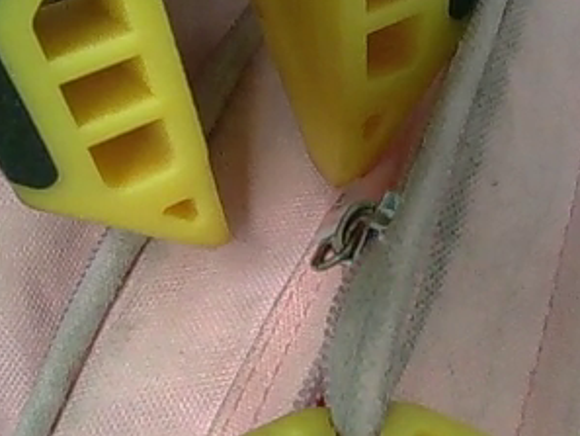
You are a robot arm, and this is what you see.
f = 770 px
depth to the surface at [536, 169] ... 115 millimetres
z offset the surface at [229, 337] from the surface at [172, 81] ... 25 millimetres
viewer distance to the surface at [446, 223] ... 101 millimetres
